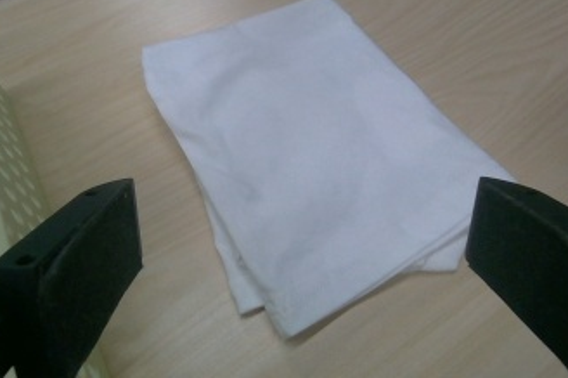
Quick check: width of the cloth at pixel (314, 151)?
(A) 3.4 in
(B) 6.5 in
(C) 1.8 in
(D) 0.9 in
(B)

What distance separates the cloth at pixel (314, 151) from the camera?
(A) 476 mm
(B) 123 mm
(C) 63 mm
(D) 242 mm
(D)

